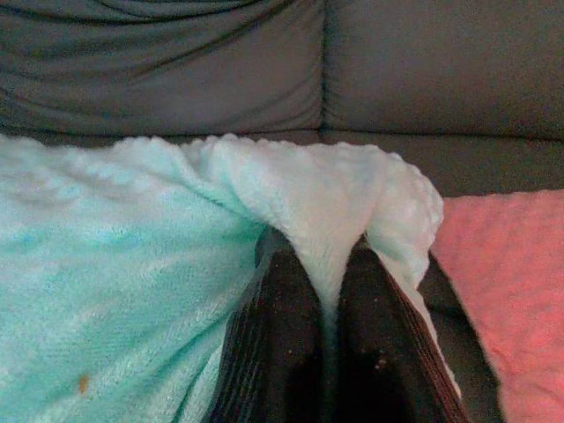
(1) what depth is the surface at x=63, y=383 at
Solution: around 76 mm
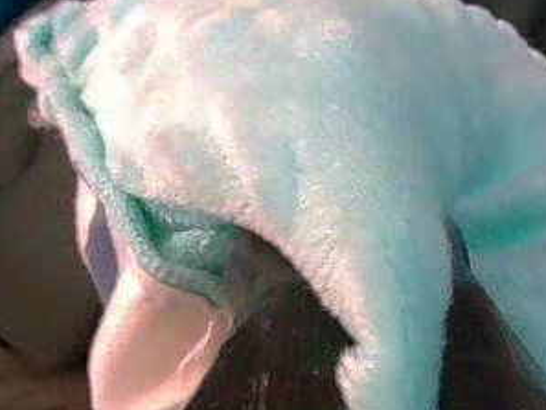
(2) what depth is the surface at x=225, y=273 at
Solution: around 90 mm
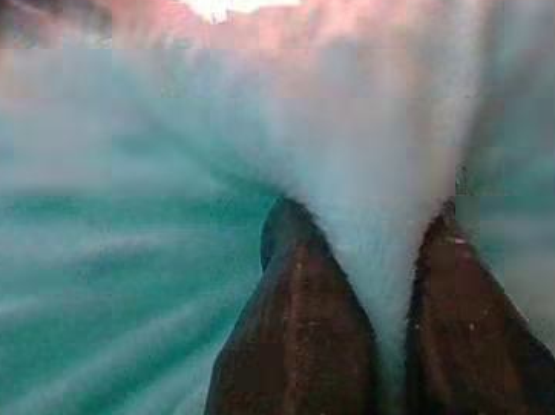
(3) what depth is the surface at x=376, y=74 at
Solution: around 99 mm
